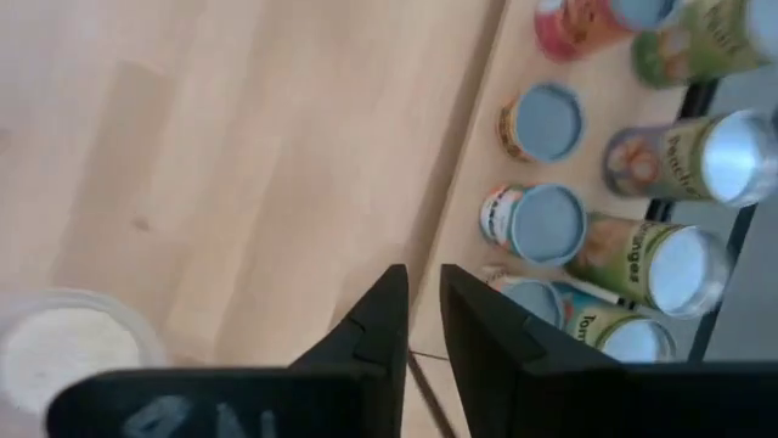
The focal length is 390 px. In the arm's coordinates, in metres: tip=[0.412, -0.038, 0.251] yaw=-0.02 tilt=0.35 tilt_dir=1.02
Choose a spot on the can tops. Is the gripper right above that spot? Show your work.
Can tops: pixel (548, 225)
Where the gripper would land: (347, 221)
Error right in the picture ≈ 0.151 m
Error up in the picture ≈ 0.001 m
Picture right, in the arm's axes = (cos(yaw), sin(yaw)) = (cos(-0.02), sin(-0.02)) = (1.000, -0.020)
Picture up, in the arm's axes = (-sin(yaw), cos(yaw)) = (0.020, 1.000)
Move = error right × picture right + error up × picture up = 0.151 × (1.000, -0.020) + 0.001 × (0.020, 1.000) = (0.151, -0.002) m
Goal = tip + move = (0.412, -0.038) + (0.151, -0.002) = (0.563, -0.040) m
Distance to move = √(0.151² + (-0.002)²) = 0.151 m
Lined up (within 0.02 m)? 0.151 ≥ 0.02, so no
